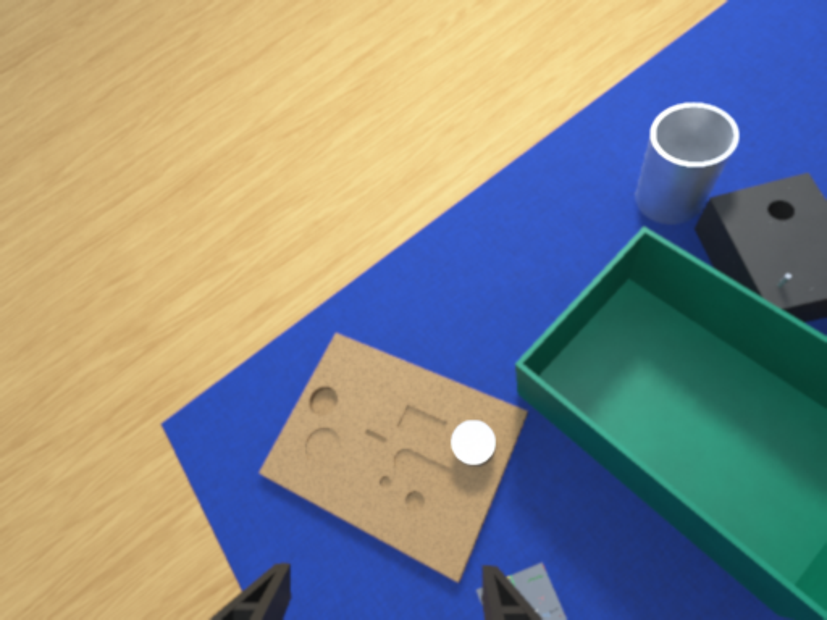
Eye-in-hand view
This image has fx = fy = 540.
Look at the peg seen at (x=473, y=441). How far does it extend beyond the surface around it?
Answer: 2.1 cm
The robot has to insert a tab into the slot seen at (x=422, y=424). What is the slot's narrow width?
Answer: 2.3 cm
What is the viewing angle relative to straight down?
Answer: 27 degrees
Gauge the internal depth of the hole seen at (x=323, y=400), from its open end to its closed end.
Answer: 0.9 cm
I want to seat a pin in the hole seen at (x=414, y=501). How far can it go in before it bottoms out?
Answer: 0.6 cm
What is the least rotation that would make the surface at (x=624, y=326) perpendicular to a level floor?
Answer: 90 degrees
